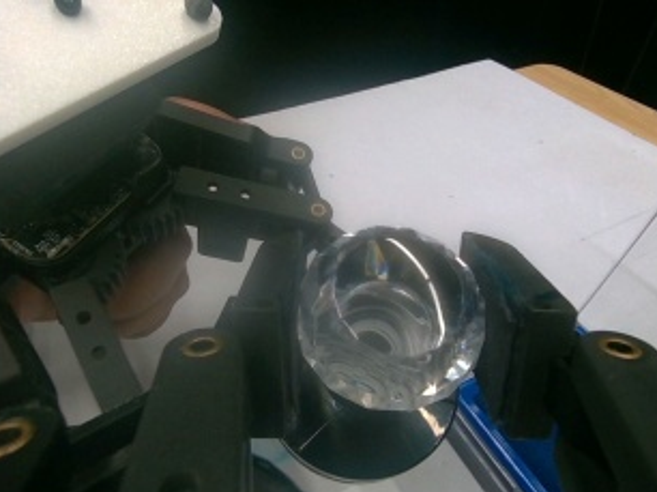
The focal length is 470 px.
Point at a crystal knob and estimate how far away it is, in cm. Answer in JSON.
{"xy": [389, 321], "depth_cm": 8.9}
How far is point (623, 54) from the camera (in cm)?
125.2
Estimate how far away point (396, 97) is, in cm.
47.1
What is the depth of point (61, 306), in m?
0.115
